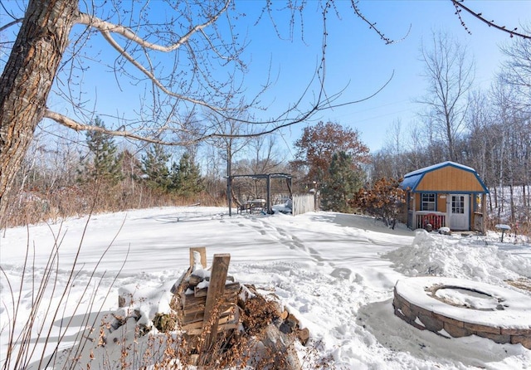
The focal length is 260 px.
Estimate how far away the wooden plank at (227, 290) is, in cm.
216.4
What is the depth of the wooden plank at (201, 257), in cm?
296.7
